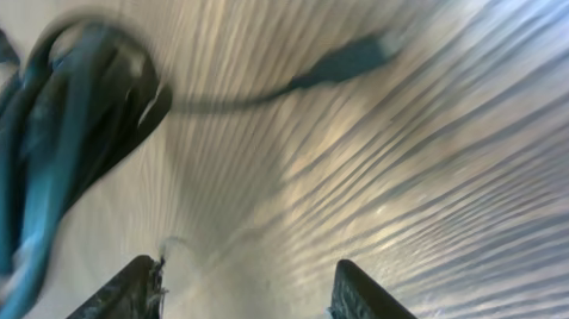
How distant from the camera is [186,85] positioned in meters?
0.268

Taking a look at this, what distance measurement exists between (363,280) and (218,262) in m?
0.251

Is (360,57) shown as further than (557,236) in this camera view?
Yes

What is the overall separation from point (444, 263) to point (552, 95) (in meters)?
0.075

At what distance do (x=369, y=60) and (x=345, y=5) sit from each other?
0.024 metres

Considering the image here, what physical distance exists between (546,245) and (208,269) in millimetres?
263

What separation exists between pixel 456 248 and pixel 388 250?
3.2 cm

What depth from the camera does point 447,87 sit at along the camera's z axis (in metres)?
0.135

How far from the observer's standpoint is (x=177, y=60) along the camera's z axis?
0.267m

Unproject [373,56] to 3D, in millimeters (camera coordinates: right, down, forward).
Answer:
(35, -40, 152)

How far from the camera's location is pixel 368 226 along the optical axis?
0.600ft

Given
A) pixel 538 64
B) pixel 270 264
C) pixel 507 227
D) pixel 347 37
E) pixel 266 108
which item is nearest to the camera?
pixel 538 64

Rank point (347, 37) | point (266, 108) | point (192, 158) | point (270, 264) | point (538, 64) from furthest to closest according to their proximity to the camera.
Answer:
point (192, 158) → point (270, 264) → point (266, 108) → point (347, 37) → point (538, 64)

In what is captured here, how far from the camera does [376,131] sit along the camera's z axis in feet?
0.532

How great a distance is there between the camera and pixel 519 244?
0.445 feet

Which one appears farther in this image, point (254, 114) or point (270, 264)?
point (270, 264)

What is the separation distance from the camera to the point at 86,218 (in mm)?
718

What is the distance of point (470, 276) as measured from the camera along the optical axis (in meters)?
0.153

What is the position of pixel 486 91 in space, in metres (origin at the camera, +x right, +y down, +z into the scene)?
(0.064, -0.022, 0.127)

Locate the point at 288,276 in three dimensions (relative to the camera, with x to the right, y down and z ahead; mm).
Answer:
(2, 73, 246)

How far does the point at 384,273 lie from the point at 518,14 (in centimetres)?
11.9

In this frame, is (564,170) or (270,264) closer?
(564,170)

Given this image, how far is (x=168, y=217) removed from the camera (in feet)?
1.224
